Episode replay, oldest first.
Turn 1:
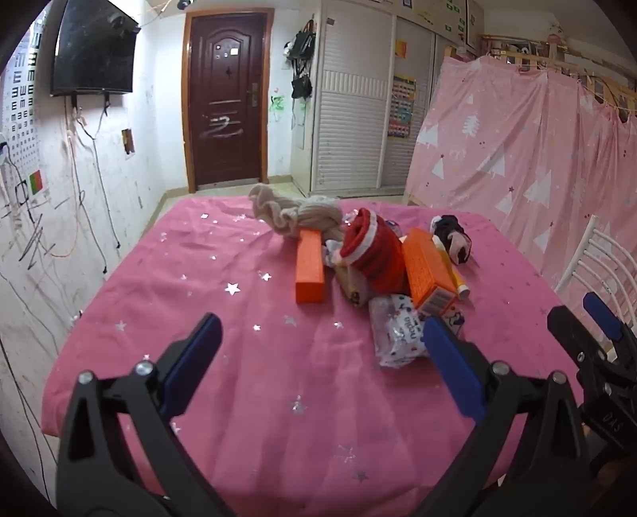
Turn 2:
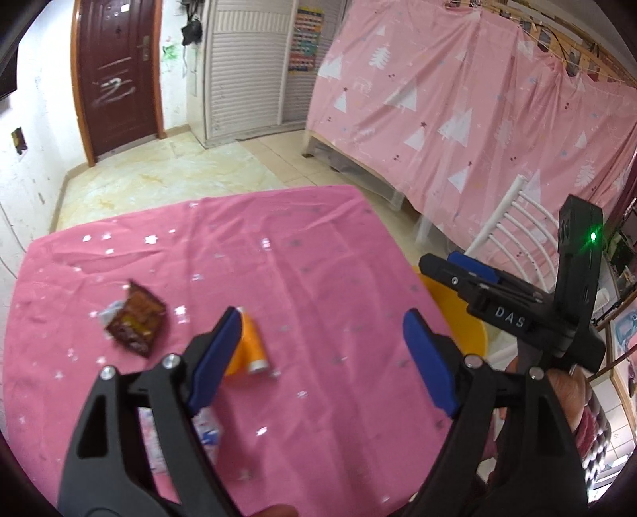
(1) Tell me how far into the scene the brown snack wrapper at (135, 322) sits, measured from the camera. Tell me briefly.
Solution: About 0.155 metres.
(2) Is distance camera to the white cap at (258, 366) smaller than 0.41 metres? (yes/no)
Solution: yes
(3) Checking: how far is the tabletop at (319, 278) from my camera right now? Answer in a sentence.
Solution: It's roughly 0.254 metres from the lens.
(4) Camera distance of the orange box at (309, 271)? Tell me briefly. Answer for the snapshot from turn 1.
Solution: Maybe 0.206 metres.
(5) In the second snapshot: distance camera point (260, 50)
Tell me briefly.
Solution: About 1.471 metres from the camera.
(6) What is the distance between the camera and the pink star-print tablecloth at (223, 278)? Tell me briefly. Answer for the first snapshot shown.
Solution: Looks like 0.225 metres.
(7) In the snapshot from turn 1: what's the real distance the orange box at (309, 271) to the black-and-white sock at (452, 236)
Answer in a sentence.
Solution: It's about 0.181 metres.
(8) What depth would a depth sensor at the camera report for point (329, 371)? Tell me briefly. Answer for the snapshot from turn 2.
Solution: Close to 0.190 metres.
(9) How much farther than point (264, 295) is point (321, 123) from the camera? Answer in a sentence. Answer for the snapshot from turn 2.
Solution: Point (321, 123) sits 1.429 metres further back.
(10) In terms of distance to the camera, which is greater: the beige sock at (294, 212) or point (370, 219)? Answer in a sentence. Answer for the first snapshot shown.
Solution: The farther one is the beige sock at (294, 212).
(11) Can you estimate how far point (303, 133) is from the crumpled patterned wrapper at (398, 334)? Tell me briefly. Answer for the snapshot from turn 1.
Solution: Roughly 2.296 metres in a straight line.
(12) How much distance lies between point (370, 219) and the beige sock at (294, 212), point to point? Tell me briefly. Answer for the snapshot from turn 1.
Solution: Straight line: 0.096 metres.
